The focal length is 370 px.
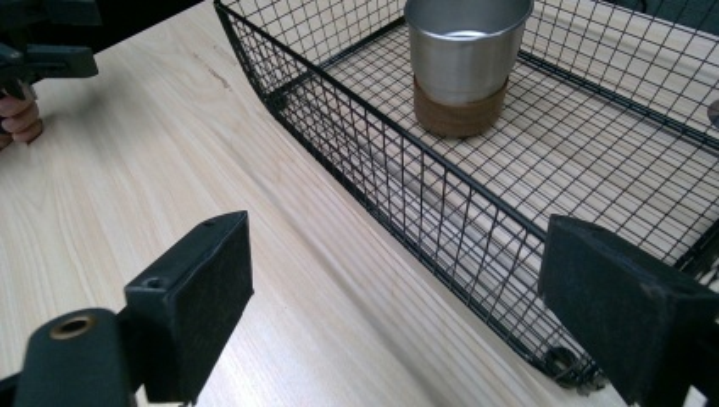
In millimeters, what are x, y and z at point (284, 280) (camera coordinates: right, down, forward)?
(-50, 52, 245)

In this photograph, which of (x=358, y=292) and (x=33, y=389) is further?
(x=358, y=292)

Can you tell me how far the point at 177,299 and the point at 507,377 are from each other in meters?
0.189

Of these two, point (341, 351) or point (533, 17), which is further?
point (533, 17)

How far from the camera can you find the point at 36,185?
0.332m

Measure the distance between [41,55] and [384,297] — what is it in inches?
12.79

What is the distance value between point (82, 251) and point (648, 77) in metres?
0.469

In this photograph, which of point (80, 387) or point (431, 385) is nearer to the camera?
point (80, 387)

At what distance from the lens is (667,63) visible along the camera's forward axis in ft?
0.980

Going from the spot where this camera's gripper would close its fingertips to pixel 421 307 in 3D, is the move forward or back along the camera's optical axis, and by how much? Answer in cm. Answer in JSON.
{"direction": "forward", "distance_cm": 11.0}

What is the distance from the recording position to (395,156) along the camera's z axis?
0.944 ft

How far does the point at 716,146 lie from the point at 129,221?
0.434 metres

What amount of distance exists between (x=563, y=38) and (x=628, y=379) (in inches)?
13.86

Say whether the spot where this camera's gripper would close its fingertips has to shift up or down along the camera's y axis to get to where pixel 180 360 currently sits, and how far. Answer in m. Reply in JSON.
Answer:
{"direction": "down", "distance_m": 0.021}

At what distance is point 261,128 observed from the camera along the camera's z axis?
0.333 metres

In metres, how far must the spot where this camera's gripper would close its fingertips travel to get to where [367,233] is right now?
0.145

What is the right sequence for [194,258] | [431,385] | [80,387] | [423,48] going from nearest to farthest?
[80,387] < [194,258] < [431,385] < [423,48]

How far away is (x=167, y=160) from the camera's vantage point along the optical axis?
1.075 feet

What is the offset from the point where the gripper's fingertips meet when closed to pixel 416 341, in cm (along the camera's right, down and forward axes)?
(2.4, 7.3, 9.9)

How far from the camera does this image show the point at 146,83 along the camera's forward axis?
0.404 meters

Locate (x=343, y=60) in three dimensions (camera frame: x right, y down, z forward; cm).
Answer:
(-1.6, -14.3, 36.8)

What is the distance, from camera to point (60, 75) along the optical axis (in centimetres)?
30.2

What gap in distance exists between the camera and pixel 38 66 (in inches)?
11.40

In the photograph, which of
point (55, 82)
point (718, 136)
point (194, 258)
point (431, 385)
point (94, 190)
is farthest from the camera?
point (55, 82)

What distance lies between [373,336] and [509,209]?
12.4 cm

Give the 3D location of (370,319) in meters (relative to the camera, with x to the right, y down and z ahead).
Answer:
(0.007, 0.070, 0.223)

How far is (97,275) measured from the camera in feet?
0.881
